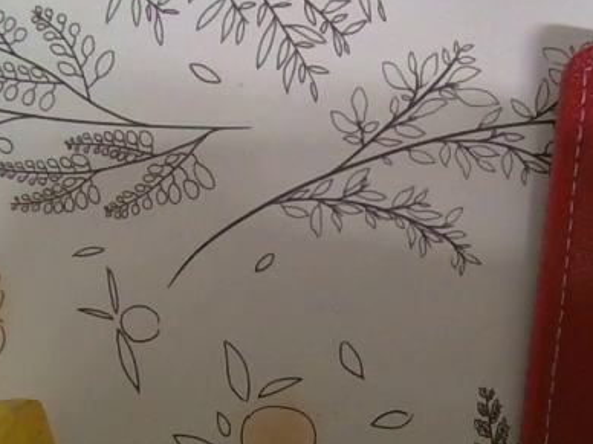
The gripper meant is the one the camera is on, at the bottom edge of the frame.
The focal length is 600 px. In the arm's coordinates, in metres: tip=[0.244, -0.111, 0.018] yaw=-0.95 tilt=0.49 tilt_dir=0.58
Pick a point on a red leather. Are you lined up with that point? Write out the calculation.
Red leather: pixel (570, 379)
Spot straight below the gripper: (343, 409)
Error right in the image ≈ 0.036 m
Error up in the image ≈ 0.006 m
Image right, in the arm's axes = (cos(yaw), sin(yaw)) = (cos(-0.95), sin(-0.95)) = (0.582, -0.813)
Image up, in the arm's axes = (-sin(yaw), cos(yaw)) = (0.813, 0.582)
Move = error right * image right + error up * image up = 0.036 * (0.582, -0.813) + 0.006 * (0.813, 0.582) = (0.026, -0.026) m
New position = tip + move = (0.244, -0.111) + (0.026, -0.026) = (0.270, -0.137) m
Distance to move = sqrt(0.026^2 + (-0.026)^2) = 0.037 m
Lined up (within 0.02 m)? 0.037 >= 0.02, so no
